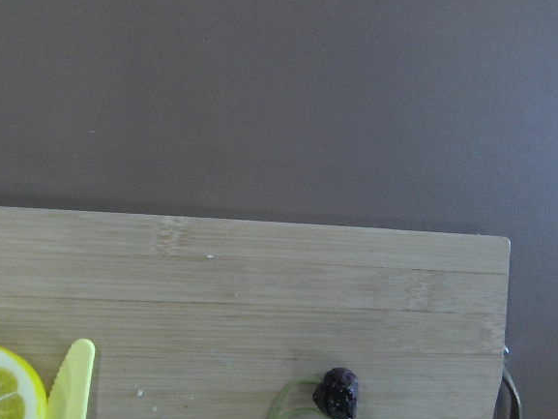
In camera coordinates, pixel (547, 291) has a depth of 11 in.
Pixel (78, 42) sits 9 in from the camera.
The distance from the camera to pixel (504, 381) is 10 in.
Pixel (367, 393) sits 9 in from the camera.
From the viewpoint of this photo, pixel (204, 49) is 9 in away.
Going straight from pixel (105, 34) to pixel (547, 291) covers 12 in.
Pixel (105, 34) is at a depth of 9 in.
